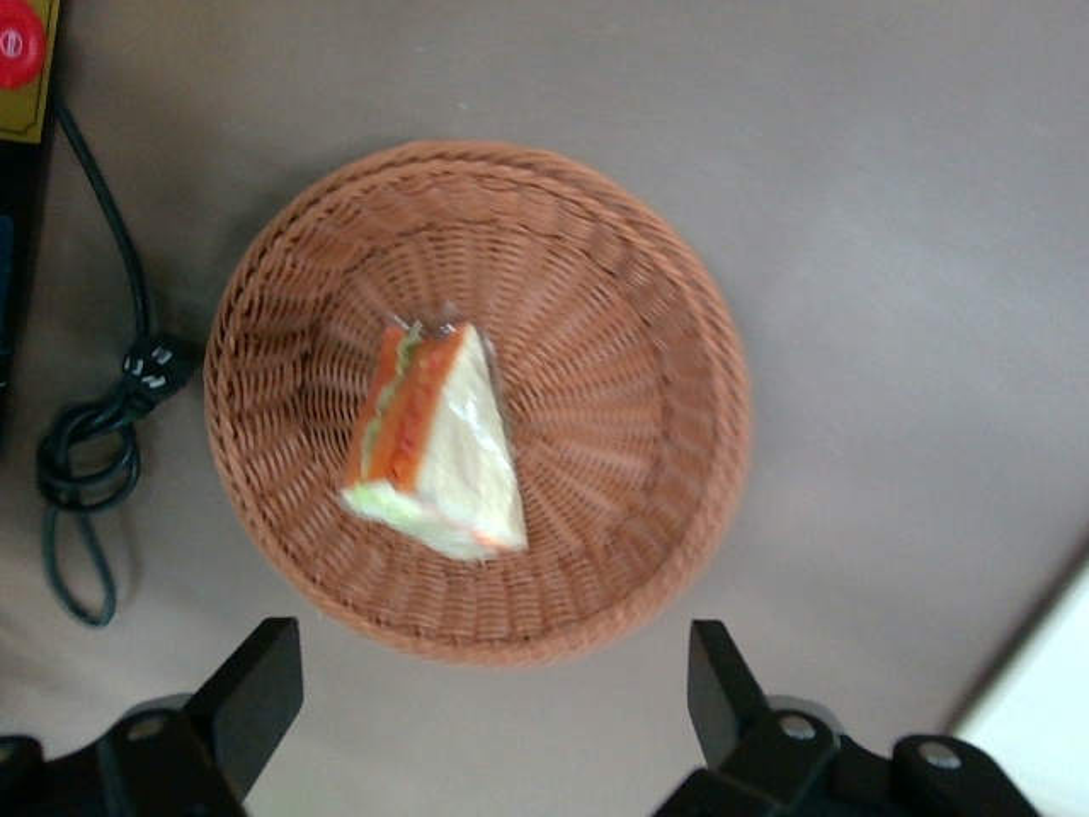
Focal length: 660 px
Give me the width of the basket weave, please.
~0.288 m

If I'm looking through this camera, how far away is the basket weave?
~0.371 m

I need the actual distance from the sandwich located at column 433, row 475 to the basket weave located at column 603, row 315, not the on-screen one.
~0.142 m

